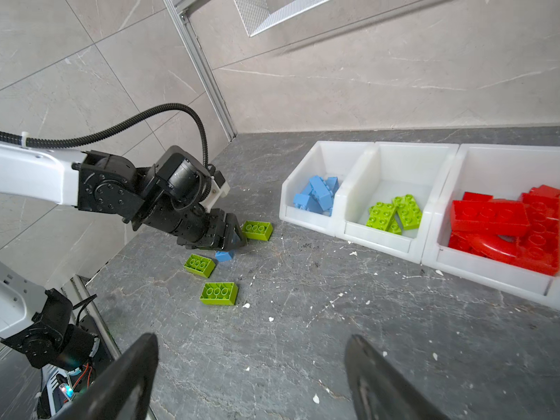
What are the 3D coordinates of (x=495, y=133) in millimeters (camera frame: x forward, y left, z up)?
(491, -400, 134)

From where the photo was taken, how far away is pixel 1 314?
0.30 meters

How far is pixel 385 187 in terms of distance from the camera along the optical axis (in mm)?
478

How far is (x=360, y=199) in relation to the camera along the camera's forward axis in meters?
0.43

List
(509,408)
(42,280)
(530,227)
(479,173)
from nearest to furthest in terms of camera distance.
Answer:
(509,408)
(530,227)
(479,173)
(42,280)

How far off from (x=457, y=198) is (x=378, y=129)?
317 millimetres

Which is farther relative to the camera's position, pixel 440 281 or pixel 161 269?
pixel 161 269

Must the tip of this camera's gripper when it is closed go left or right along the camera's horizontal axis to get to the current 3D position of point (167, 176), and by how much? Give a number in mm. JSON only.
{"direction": "left", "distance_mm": 146}

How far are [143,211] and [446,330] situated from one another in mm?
414

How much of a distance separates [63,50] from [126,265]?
55.0 centimetres

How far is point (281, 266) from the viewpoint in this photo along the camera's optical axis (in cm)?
43.1

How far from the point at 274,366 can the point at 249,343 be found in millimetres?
50

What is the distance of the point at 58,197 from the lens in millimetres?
260

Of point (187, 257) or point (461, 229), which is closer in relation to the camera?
point (461, 229)

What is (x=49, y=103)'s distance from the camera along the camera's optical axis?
0.54m

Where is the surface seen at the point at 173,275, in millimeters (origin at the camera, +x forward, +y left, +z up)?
(505, 242, -139)

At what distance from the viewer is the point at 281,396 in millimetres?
298

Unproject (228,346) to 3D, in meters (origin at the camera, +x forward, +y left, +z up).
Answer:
(0.359, 0.083, -0.200)

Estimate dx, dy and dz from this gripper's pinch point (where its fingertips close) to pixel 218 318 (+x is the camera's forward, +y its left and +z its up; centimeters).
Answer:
(30.5, 9.7, -12.6)

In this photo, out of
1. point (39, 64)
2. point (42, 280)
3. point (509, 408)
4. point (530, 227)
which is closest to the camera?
point (509, 408)

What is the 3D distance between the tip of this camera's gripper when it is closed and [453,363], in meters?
0.29

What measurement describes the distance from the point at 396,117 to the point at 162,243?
0.67 m

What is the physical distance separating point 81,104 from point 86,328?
548 millimetres

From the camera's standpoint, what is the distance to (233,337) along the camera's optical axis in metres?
0.37

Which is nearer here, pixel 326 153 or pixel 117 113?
pixel 326 153

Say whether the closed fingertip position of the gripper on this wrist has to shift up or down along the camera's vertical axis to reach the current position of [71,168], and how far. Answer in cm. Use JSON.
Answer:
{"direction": "up", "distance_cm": 9.8}

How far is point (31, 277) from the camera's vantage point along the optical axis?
55.9 cm
